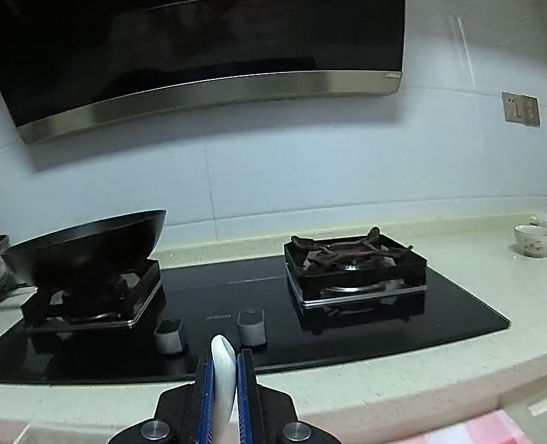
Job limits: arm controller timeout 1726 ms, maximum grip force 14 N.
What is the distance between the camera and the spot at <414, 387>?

30.9 centimeters

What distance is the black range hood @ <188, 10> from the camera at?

60.0 centimeters

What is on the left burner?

A dark wok-like pan

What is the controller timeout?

The arm controller timeout is 1726 ms.

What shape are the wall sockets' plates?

Roughly square

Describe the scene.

A kitchen counter with a black glass gas hob is seen from a gripper's viewpoint, with a dark pan resting on one side. A dark range hood hangs above against pale wall tiles, and a small cup sits at the right edge. The gripper holds something white and smooth, and a pink-and-white checked cloth-like surface shows at the bottom right.

